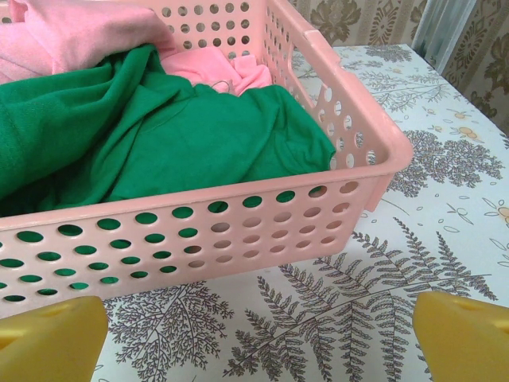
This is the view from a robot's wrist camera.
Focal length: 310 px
Along the gripper's own axes, the pink cloth at (205, 65) is offset from the fingertips by 4.9 centimeters to the left, 5.5 centimeters up and 25.2 centimeters forward.
The sideways and vertical offset from the gripper's axis to the green garment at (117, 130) is 9.3 centimeters to the left and 2.1 centimeters up.
Centering the tool tip on the pink lattice basket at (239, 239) calls for a sideways translation of 0.9 centimeters to the left.
